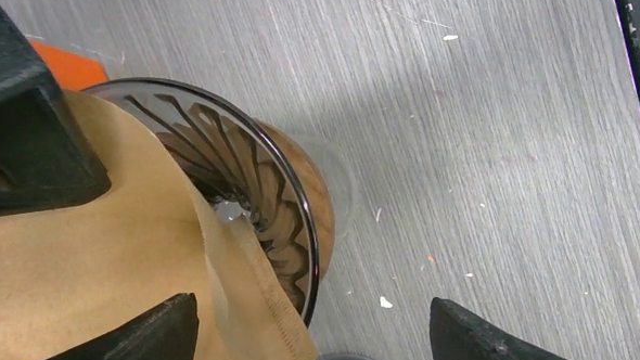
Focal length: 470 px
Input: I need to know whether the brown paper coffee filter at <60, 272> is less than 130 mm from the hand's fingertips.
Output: yes
